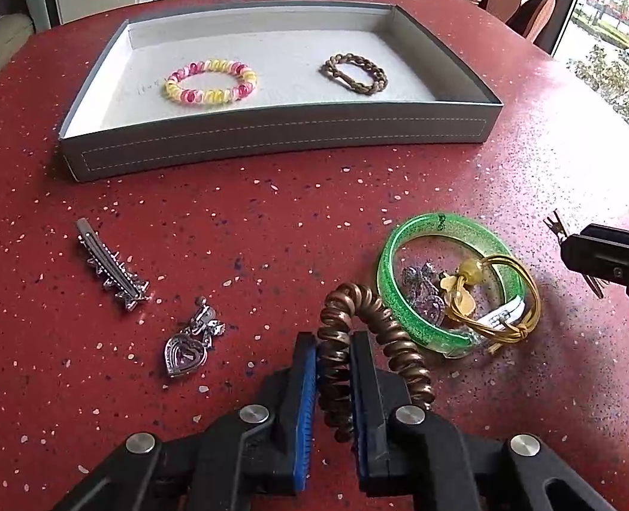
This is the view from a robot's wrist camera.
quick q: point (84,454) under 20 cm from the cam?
yes

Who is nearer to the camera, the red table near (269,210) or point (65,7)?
red table near (269,210)

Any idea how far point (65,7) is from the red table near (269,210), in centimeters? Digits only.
113.5

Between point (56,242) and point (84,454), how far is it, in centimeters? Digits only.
11.7

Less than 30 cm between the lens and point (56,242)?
yes

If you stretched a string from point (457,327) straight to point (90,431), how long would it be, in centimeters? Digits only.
17.0

